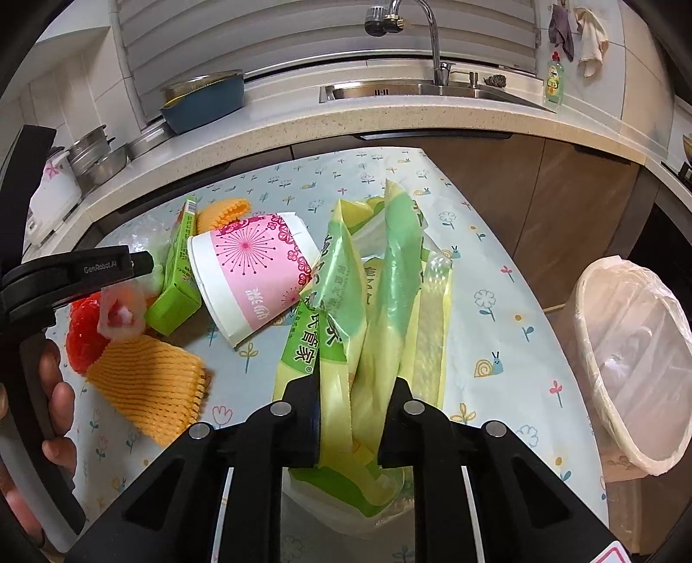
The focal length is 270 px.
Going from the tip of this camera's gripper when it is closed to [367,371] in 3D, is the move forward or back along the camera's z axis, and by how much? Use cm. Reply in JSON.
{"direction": "back", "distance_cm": 4.4}

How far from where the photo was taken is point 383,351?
8.3cm

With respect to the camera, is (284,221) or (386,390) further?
(284,221)

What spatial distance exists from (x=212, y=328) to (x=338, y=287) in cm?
13.9

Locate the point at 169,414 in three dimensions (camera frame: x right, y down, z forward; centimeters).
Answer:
(-10.7, 7.5, 12.3)

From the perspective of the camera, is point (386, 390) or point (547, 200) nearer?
point (386, 390)

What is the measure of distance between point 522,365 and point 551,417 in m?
0.039

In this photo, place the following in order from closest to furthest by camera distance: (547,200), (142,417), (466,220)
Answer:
1. (142,417)
2. (466,220)
3. (547,200)

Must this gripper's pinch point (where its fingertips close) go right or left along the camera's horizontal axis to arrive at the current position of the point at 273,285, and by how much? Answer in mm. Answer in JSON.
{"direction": "left", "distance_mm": 47}

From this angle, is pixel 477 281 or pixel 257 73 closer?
pixel 477 281

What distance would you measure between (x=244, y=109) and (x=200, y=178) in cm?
37.7

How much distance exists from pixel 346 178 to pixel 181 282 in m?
0.234

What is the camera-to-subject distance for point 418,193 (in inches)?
10.46

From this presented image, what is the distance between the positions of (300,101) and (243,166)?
0.812 feet

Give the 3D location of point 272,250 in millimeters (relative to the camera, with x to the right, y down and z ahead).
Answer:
(-50, -26, 172)

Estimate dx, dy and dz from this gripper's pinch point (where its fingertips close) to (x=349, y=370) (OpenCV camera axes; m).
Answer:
(0.000, -0.011, -0.045)

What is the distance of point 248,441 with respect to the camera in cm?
6.0

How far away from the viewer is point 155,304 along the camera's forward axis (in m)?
0.150

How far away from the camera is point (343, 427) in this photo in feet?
0.247

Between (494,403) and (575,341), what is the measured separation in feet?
0.373

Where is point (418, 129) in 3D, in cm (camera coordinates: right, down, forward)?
(11.5, -26.4, 37.1)

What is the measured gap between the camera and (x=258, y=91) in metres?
0.699

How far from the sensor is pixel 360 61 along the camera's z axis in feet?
2.207

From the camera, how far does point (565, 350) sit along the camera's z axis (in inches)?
6.85

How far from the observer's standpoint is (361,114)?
34.5 centimetres

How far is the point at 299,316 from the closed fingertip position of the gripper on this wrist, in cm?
4.0

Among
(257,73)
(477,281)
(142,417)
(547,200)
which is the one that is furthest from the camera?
(257,73)
